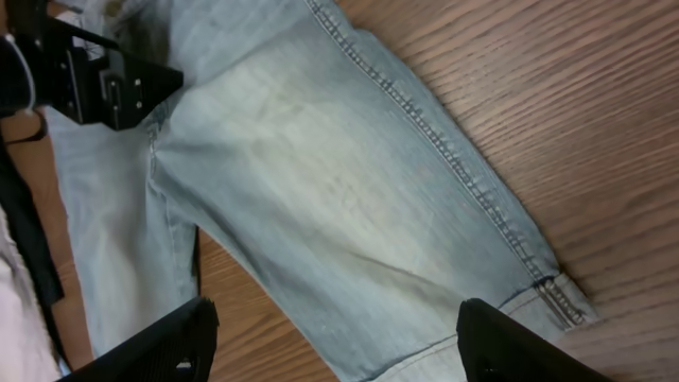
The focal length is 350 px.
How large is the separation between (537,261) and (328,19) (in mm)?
242

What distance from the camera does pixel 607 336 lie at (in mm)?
218

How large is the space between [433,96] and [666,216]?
0.517 feet

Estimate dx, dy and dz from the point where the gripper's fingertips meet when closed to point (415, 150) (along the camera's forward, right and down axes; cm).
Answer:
(16.5, 6.0, -6.5)

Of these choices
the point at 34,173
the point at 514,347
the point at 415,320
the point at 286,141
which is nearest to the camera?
the point at 514,347

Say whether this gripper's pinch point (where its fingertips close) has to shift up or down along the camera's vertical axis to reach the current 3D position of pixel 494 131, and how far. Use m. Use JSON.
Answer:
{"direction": "up", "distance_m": 0.075}

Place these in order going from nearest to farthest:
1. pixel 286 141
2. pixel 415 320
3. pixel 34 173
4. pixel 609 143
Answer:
pixel 609 143 → pixel 415 320 → pixel 286 141 → pixel 34 173

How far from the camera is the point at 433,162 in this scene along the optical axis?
0.837 ft

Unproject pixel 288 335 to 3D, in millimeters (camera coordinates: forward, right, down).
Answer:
(333, -47, 142)

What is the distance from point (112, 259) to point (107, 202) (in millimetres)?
67

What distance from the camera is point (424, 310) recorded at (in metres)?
0.270

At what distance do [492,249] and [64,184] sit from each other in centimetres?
49.2

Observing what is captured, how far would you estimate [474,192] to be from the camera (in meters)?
0.245

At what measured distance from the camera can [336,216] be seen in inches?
11.68

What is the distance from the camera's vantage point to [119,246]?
39.8cm

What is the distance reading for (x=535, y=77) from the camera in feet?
0.729

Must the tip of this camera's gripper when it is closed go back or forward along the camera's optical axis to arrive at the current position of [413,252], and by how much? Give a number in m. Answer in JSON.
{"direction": "forward", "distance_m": 0.175}

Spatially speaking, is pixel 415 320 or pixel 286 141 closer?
pixel 415 320

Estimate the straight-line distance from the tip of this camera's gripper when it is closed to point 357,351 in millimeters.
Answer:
232

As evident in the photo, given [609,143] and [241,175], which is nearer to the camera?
[609,143]

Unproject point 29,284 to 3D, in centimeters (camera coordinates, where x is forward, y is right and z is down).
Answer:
(52.4, -47.2, 14.7)

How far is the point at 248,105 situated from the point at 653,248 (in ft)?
1.052

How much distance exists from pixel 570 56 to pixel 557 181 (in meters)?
0.079

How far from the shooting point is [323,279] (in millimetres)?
308

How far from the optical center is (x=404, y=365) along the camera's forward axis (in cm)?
28.1

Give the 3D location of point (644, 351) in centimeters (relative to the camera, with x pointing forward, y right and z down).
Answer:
(21.0, 18.9, 10.0)

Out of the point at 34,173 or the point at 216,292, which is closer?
the point at 216,292
